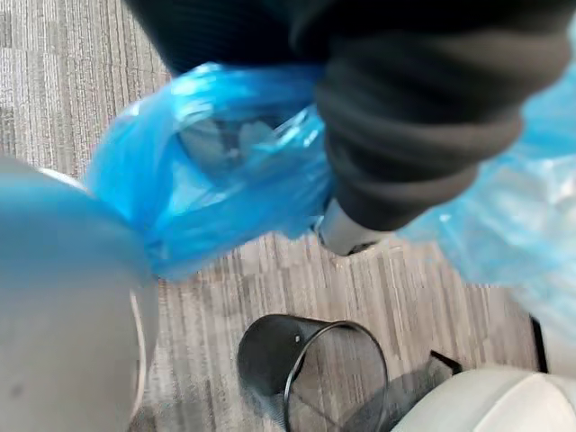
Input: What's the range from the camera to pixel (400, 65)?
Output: 1.8 in
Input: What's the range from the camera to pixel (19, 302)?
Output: 4.8 in
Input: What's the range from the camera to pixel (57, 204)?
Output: 5.3 in
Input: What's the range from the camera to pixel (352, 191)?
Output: 2.6 in
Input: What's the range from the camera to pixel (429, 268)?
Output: 41.9 in
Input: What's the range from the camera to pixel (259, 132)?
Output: 3.3 in
